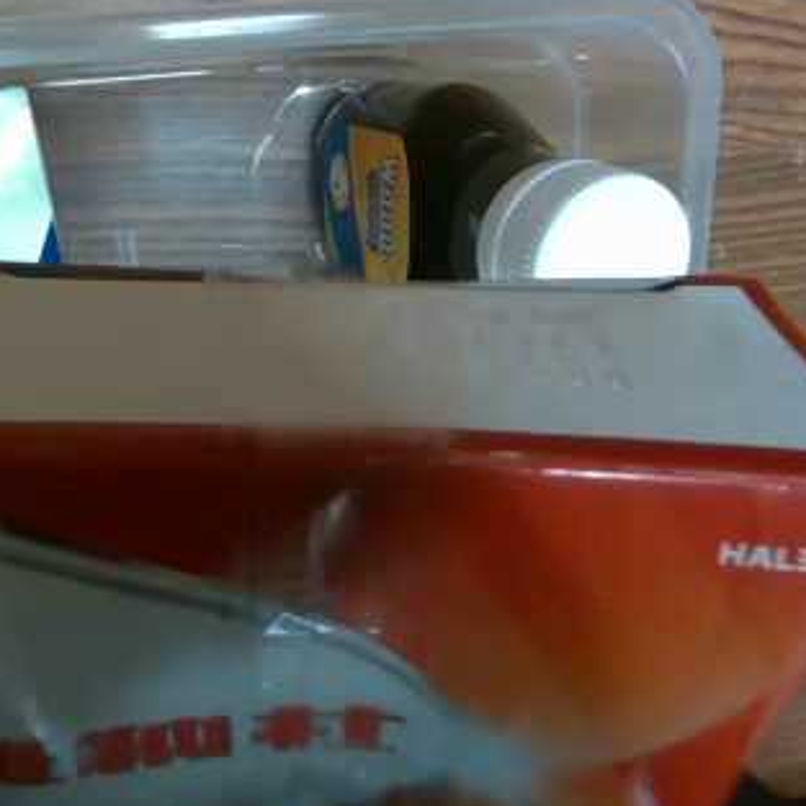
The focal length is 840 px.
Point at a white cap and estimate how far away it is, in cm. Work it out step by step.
Position in the image: (583, 220)
Opposite edges: (485, 220), (686, 220)
Span in pixels = 686 - 485 = 201 px
True span: about 3.2 cm
Depth = focal length * true span / span in pixels = 840 * 3.2 / 201 = 13.4 cm
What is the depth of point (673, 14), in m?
0.242
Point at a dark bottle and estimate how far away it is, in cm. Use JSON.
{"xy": [457, 202], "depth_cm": 15.8}
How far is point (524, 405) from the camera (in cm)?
5.1
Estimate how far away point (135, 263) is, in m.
0.231
